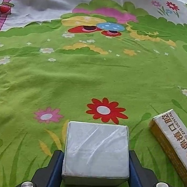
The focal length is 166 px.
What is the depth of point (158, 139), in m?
0.15
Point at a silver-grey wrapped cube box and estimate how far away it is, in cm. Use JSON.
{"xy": [95, 153], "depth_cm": 10.1}
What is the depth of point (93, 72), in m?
0.20
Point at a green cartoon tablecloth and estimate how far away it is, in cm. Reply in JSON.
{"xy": [69, 75], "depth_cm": 18.9}
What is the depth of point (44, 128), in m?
0.14
